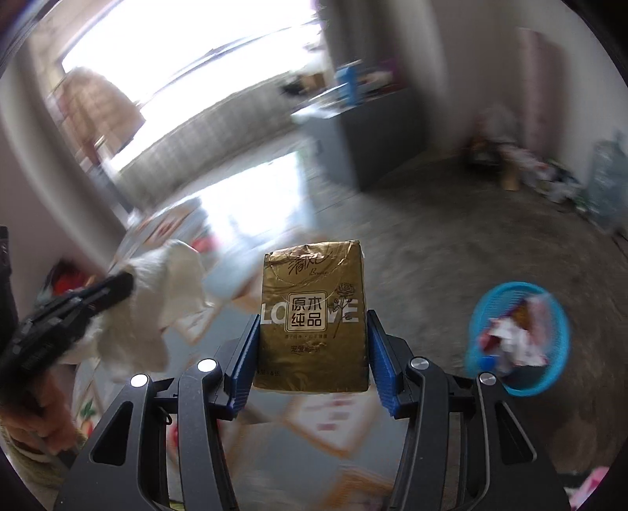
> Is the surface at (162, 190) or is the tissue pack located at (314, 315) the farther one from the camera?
I think the surface at (162, 190).
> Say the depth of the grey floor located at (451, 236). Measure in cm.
Approximately 79.0 centimetres.
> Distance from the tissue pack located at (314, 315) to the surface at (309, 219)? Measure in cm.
Just about 24.3 centimetres.
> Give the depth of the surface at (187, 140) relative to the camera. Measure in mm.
Somewhere near 1935 millimetres.
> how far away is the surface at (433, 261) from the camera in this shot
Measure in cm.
75.7 centimetres.
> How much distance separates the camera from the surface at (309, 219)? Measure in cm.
About 33.6 centimetres from the camera.
